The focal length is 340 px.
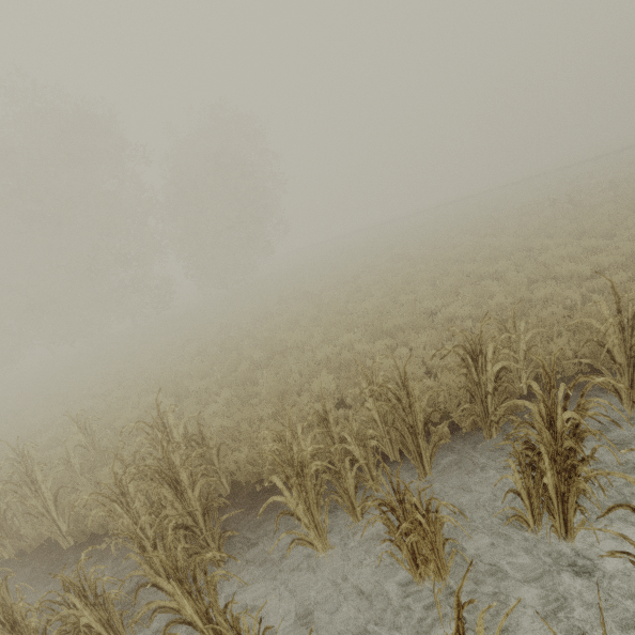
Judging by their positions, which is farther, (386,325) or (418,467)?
(386,325)

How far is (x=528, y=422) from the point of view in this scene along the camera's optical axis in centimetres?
389

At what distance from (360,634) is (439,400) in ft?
10.7

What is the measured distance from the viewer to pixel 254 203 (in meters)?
30.2

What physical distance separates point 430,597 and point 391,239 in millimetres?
26228

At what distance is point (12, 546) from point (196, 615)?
5.78 m

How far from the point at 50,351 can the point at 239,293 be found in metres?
16.8

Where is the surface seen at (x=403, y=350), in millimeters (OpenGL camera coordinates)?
(2020, -764, -8155)

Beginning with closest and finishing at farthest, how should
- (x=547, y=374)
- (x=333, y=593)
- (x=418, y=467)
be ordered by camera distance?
(x=547, y=374) → (x=333, y=593) → (x=418, y=467)

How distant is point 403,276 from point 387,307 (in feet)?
10.6

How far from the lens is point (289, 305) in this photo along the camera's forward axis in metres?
17.4

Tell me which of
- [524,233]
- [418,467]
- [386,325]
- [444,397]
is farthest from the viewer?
[524,233]

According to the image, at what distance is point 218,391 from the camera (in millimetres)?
9862

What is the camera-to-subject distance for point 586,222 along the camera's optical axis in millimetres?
12039

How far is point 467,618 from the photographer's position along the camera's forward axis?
3358mm

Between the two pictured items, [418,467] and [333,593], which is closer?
[333,593]

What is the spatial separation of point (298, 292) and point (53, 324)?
17.4 metres

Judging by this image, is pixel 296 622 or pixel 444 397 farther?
pixel 444 397

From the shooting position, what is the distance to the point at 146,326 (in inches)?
1138

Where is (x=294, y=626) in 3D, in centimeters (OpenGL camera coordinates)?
(-25, -332, -372)
